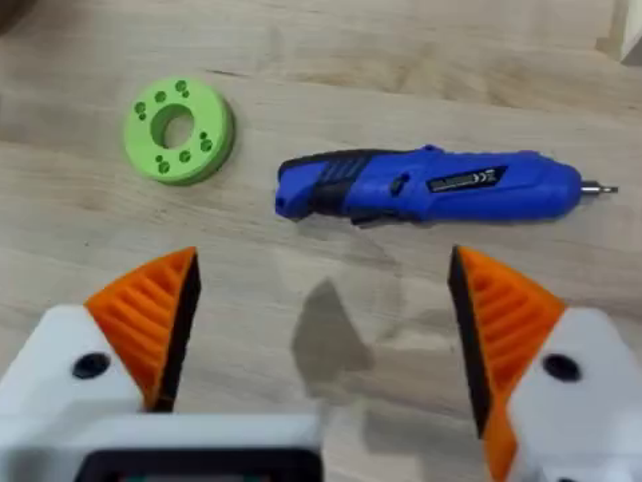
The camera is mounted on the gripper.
Prompt: Can you estimate how far the screwdriver at (428, 184) is from the spot at pixel (593, 68) in cm?
Response: about 15.8cm

Prompt: Please verify whether the lens is less than 61cm from the spot at pixel (159, 204).
Response: yep

Prompt: Compute the depth of the spot at pixel (614, 127) in camera coordinates. (Unit: cm)
Response: about 34.6cm

Prompt: What distance separates the screwdriver at (428, 184) from the camera in cm?
Response: about 32.1cm

Prompt: From this vantage point, how far off is the spot at pixel (593, 68) in cm?
Response: about 35.5cm

Prompt: What depth would a depth sensor at the camera report for the spot at pixel (609, 304) in cm?
Response: about 33.0cm

